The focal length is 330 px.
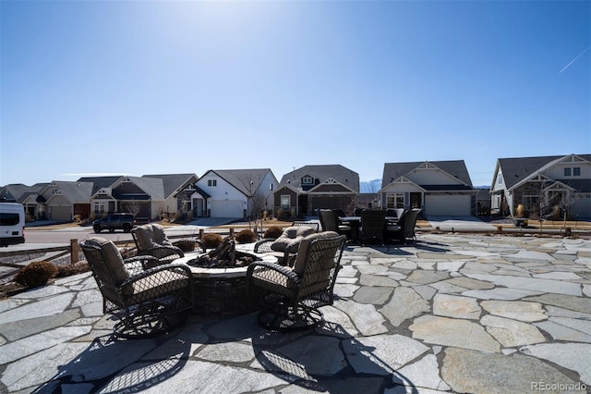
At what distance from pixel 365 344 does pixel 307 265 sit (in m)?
1.09

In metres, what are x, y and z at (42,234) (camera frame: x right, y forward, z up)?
(-18.37, 23.58, -2.71)

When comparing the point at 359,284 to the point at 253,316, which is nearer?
the point at 253,316

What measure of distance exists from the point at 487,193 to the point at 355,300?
48.5 m

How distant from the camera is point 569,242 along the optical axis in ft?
38.2

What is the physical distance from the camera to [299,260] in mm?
3922

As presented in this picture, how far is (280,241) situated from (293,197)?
96.5 feet

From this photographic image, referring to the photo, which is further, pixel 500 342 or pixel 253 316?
pixel 253 316

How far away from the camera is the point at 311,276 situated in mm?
3873

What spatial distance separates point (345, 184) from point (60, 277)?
31950mm

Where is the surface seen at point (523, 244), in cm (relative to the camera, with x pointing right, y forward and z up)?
(781, 1116, -163)

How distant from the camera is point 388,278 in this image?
21.0ft

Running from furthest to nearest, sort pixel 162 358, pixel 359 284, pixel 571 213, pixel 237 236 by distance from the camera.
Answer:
pixel 571 213 → pixel 237 236 → pixel 359 284 → pixel 162 358

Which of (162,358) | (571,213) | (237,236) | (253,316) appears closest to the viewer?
(162,358)

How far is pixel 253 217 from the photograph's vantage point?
35062 millimetres

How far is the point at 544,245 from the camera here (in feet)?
35.7

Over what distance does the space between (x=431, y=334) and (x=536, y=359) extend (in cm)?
100

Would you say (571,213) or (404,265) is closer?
(404,265)

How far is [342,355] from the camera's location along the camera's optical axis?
11.3 feet

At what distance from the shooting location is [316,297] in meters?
4.12

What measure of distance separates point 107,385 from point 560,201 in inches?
1420

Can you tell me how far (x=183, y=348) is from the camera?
3635 mm

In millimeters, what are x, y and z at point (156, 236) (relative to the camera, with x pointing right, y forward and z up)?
(-2935, 6871, -829)
